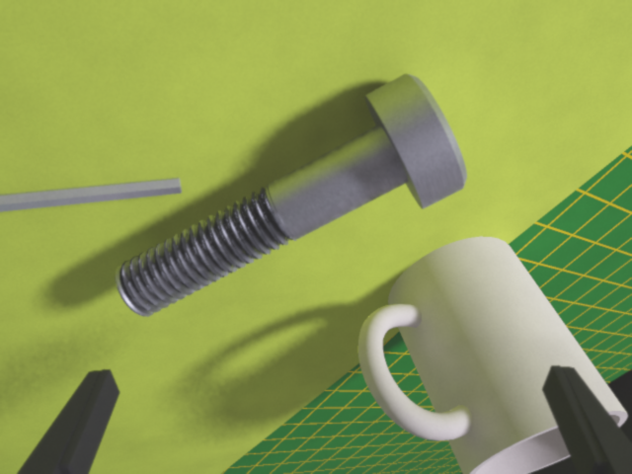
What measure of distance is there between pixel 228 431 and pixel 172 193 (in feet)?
0.69

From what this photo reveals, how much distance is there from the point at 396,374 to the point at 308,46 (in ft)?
0.80

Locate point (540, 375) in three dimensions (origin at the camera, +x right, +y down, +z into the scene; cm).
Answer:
(8.3, 5.1, 18.3)

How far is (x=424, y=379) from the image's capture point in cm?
22.1

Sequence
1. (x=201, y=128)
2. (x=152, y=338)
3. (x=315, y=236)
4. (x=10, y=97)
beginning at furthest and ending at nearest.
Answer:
1. (x=152, y=338)
2. (x=315, y=236)
3. (x=201, y=128)
4. (x=10, y=97)

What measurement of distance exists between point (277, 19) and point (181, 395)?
0.670 ft

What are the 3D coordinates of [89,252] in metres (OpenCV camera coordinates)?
(-0.078, 0.005, 0.171)

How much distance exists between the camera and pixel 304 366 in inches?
10.94

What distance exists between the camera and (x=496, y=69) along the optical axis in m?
0.16

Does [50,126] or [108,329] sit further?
[108,329]

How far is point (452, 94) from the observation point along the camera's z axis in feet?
0.54

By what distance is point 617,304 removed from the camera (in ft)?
1.12

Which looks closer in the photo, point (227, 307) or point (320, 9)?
point (320, 9)

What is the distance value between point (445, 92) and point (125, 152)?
0.10m

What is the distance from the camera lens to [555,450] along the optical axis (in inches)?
8.75

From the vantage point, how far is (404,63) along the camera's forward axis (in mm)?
150

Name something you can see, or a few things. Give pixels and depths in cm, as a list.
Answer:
- mug (478, 357): 19.5 cm
- bolt (307, 197): 14.4 cm

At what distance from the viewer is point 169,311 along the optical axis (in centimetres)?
20.8
